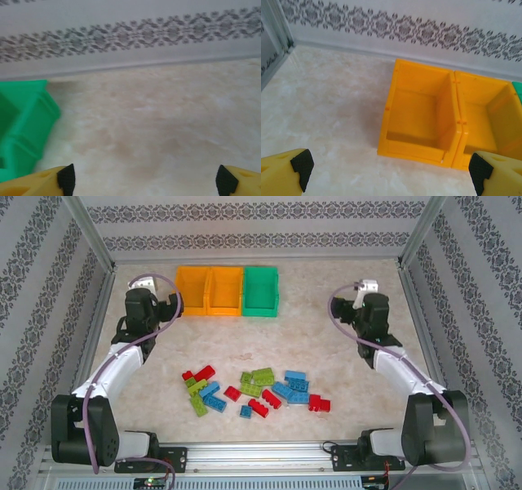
**Align with the green bin near (22, 124): left or right?**
left

**How far in front of the end effector tip, along its axis, is the green bin near (22, 124) (millimetres)?**
163mm

